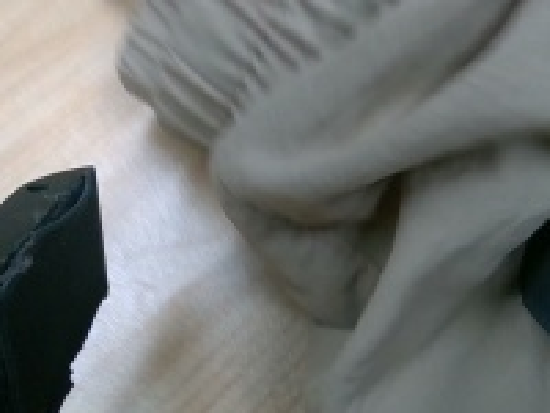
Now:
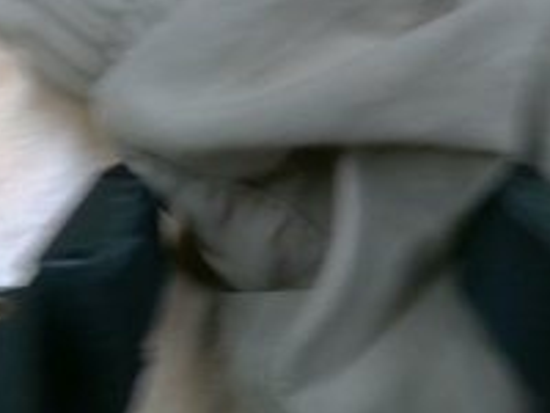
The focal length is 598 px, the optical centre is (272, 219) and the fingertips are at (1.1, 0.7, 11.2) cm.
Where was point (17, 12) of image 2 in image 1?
[157, 75]
